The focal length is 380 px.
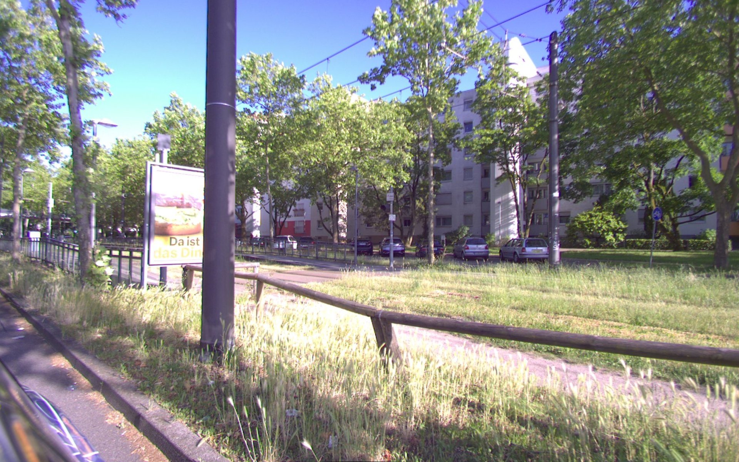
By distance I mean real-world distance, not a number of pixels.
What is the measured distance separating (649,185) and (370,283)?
2765cm

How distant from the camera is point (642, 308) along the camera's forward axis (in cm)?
671

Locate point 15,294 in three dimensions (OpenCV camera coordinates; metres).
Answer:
(-7.86, 1.43, 8.68)

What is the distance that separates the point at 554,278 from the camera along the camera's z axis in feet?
35.1

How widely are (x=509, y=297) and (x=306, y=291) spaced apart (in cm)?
474

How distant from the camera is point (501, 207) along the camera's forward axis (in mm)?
39856

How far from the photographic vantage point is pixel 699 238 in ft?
100

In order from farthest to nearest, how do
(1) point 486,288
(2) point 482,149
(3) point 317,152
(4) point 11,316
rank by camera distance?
(2) point 482,149 → (3) point 317,152 → (1) point 486,288 → (4) point 11,316

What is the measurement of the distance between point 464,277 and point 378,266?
19.4 ft

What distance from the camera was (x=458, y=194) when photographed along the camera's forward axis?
154 ft

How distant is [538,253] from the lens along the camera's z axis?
68.9ft

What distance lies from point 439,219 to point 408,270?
34024mm

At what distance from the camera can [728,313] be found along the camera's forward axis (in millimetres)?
7071

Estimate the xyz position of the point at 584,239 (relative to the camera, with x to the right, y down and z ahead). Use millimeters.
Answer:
(22359, 977, 38824)

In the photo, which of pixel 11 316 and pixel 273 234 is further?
pixel 273 234

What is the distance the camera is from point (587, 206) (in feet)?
127

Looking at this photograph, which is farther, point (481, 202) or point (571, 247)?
point (481, 202)

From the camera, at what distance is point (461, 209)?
46793 millimetres

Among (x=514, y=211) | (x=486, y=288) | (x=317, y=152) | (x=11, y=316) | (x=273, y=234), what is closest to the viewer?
(x=11, y=316)

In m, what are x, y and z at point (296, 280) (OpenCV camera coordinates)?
(-2.17, 1.58, 12.42)

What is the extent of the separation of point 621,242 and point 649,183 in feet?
35.4

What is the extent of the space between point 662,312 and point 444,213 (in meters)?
42.3

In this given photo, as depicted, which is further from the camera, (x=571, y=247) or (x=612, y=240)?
(x=571, y=247)
